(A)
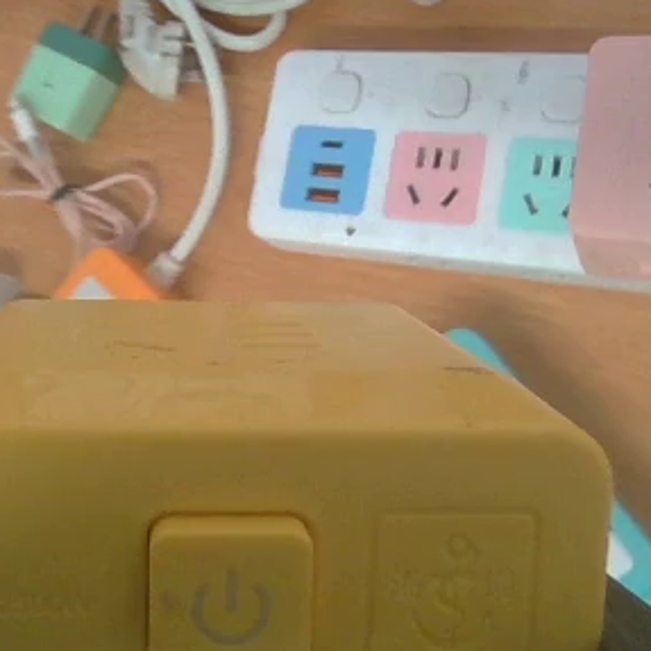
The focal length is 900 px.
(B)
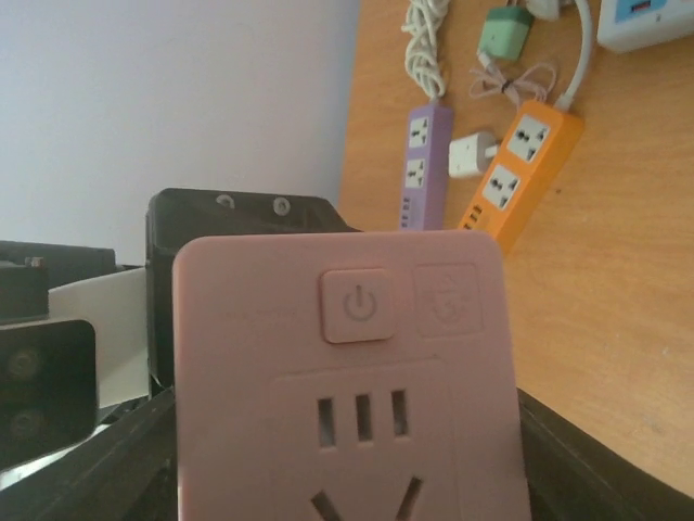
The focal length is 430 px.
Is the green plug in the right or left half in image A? left
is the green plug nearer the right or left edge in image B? right
